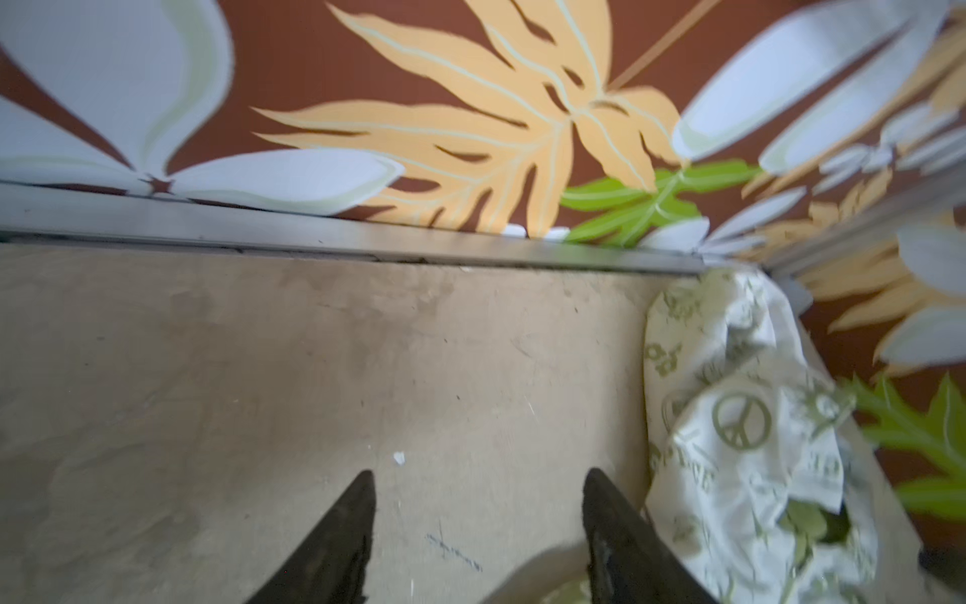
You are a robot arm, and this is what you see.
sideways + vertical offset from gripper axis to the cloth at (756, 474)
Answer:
Go 0.144 m to the right and 0.069 m down.
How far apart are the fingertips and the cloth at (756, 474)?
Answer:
0.170 m away.
